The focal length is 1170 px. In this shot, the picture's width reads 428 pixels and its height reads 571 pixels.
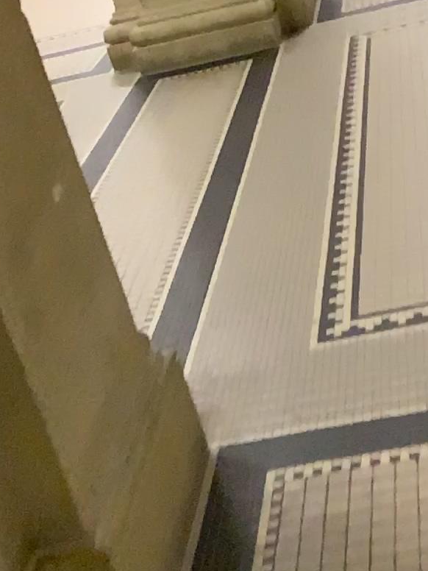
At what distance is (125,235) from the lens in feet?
12.2

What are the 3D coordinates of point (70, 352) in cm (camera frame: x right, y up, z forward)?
(-25, -11, 208)

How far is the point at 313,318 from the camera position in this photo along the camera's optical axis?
2.93 m

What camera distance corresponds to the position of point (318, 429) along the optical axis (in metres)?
2.50

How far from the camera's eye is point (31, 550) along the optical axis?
195 centimetres

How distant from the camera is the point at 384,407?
2503mm

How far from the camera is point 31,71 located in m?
2.10

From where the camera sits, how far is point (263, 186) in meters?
3.81

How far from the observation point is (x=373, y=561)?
2082mm

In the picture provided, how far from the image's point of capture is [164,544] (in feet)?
7.36
